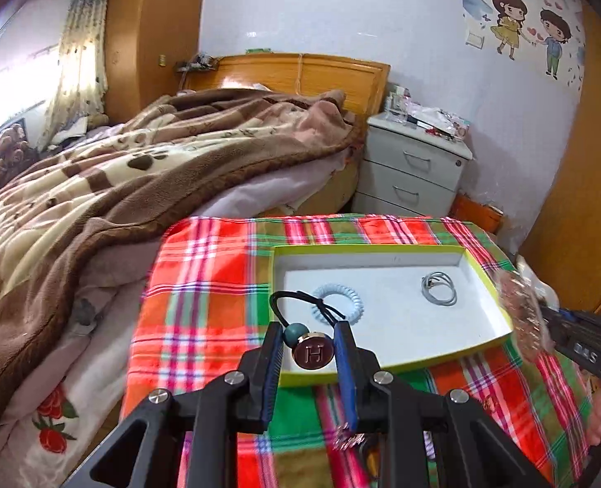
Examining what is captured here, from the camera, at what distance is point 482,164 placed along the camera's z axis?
3.392 ft

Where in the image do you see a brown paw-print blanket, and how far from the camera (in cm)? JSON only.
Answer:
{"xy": [104, 185], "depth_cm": 53.1}

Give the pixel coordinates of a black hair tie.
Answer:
(312, 350)

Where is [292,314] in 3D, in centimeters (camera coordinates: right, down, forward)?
(-0.8, 7.1, 24.8)

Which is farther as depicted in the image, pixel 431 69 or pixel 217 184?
pixel 431 69

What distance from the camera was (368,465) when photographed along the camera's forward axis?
0.136 meters

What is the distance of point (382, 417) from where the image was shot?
0.196ft

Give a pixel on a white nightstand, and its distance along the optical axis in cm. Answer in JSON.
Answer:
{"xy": [414, 164], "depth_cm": 83.1}

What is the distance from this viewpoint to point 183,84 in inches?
58.64

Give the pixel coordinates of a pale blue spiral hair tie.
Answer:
(355,305)

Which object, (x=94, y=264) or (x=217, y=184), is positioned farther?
(x=217, y=184)

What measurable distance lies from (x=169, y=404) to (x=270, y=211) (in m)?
0.558

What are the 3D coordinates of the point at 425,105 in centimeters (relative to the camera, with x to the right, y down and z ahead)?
(63.0, -72.8, 106.0)

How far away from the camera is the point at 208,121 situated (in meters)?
0.877

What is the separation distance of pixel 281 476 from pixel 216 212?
1.419 feet

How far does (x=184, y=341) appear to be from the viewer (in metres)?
0.209

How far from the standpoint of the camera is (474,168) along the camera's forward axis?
1064 mm

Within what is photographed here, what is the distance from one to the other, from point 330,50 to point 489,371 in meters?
1.561

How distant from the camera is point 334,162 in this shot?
29.50 inches

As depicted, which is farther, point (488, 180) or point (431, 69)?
point (488, 180)

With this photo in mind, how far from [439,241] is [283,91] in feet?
4.266
